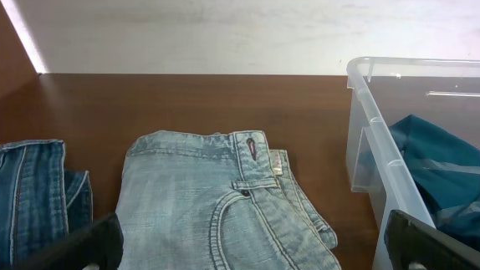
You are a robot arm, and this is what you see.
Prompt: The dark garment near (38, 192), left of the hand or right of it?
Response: Left

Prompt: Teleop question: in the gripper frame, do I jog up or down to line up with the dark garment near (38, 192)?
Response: Down

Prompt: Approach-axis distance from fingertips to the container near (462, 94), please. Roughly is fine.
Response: Roughly 23 cm

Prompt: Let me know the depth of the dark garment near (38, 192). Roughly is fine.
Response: Roughly 26 cm

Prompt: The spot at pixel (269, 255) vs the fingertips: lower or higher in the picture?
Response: Lower

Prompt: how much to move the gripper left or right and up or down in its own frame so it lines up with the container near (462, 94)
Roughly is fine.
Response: 24 cm right; 3 cm down

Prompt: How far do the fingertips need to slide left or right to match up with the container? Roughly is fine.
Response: 24 cm right

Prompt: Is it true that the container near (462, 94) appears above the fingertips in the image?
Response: Yes

